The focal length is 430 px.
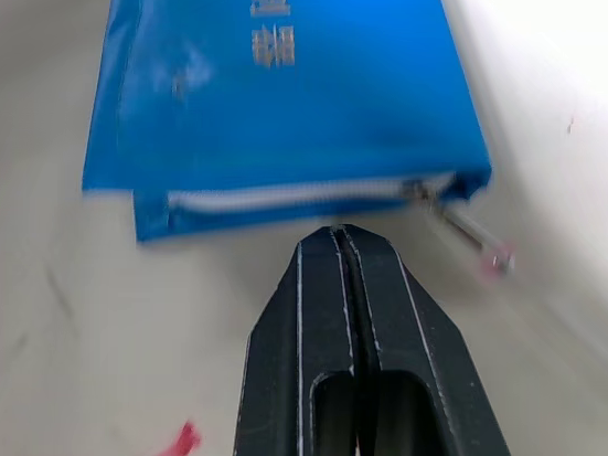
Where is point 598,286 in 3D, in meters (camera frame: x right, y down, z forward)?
(0.065, 0.013, 0.097)

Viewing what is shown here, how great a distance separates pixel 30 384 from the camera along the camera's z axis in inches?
3.68

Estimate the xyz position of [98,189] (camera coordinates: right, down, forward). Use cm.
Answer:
(-4.0, -0.7, 8.3)

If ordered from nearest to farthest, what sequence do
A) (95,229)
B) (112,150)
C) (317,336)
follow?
(317,336) → (112,150) → (95,229)

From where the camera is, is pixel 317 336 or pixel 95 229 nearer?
pixel 317 336

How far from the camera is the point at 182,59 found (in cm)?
9.3

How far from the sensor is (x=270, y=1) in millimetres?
99

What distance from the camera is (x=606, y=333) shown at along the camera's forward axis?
0.309ft

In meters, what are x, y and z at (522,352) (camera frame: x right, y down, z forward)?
(0.046, 0.026, 0.093)

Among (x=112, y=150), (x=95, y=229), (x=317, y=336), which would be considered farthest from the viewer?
(x=95, y=229)

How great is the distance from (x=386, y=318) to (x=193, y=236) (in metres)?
0.06

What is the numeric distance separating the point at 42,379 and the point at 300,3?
103 millimetres

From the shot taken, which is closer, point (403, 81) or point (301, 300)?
point (301, 300)

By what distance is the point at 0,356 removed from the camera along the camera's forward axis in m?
0.10

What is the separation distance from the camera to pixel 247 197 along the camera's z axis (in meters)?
0.09

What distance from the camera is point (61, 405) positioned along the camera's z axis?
9.2 centimetres

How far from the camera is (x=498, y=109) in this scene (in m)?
0.11

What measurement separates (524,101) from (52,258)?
0.409ft

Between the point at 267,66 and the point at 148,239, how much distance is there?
4.9cm

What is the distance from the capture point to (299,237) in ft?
0.33

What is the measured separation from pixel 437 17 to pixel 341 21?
24mm

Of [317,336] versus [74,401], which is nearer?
[317,336]
